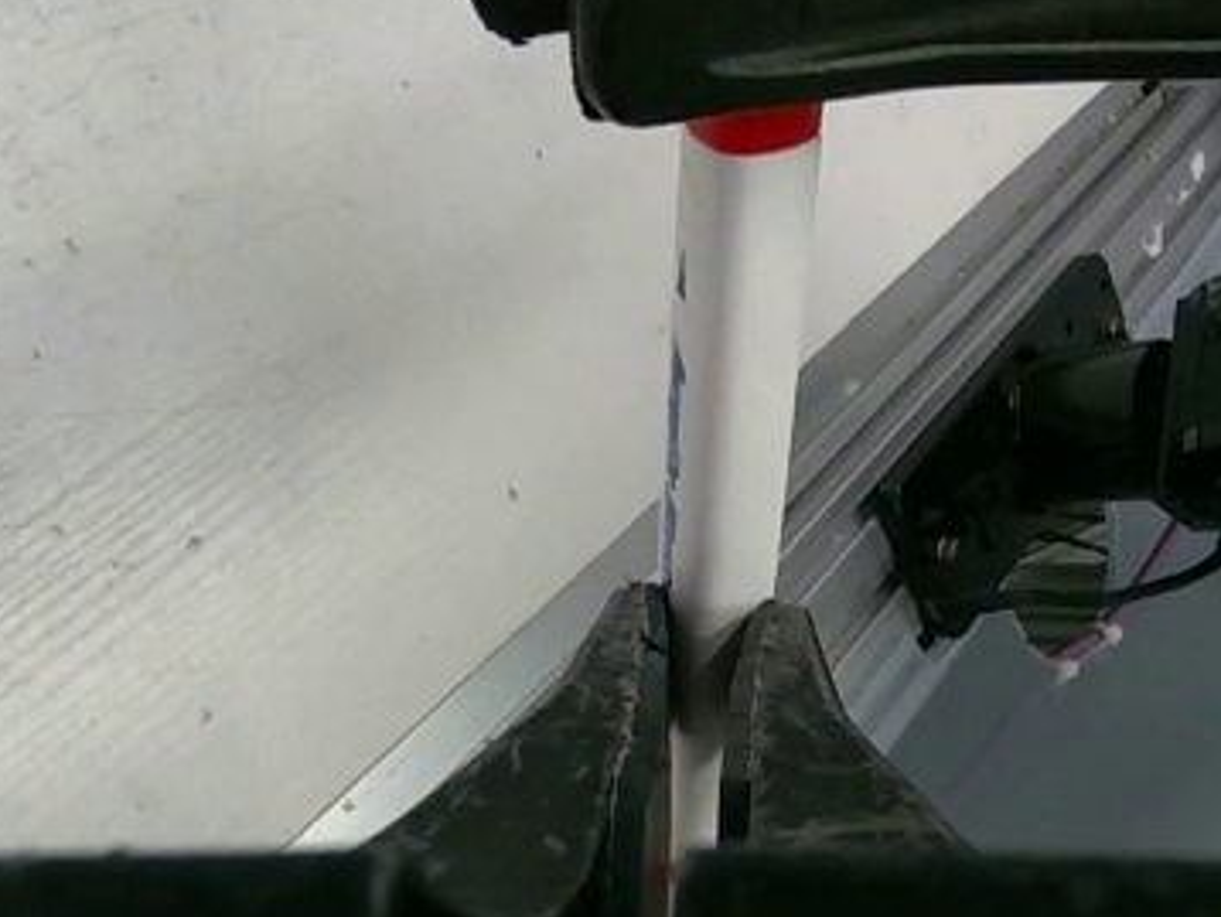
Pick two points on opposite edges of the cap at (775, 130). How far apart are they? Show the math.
Real size: about 1.1 cm
Opposite edges: (699, 143), (820, 124)
Size in the image = sqrt((820 - 699)^2 + (143 - 124)^2) = 122 px
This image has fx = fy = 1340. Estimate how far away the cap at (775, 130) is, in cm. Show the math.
Depth = focal length * real size / size in the image = 1340 * 1.1 / 122 = 12.1 cm
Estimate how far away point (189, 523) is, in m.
0.29
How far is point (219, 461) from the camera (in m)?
0.29
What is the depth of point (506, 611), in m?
0.35
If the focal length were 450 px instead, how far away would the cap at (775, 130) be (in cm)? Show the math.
Depth = focal length * real size / size in the image = 450 * 1.1 / 122 = 4.1 cm
